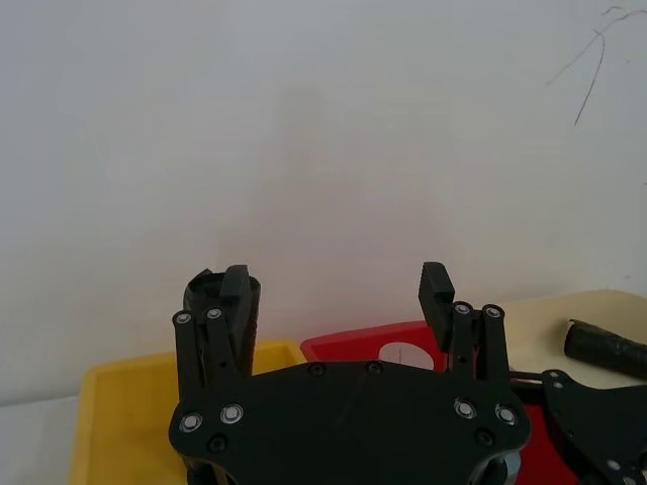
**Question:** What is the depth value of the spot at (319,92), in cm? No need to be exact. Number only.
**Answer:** 36

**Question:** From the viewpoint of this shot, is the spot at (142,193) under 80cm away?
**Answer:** Yes

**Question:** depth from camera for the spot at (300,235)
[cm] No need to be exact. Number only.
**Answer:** 40

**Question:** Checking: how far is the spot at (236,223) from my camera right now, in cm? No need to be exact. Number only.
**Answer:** 37

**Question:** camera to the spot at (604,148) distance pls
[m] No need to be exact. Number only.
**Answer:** 0.54

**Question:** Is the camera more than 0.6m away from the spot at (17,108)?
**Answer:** No

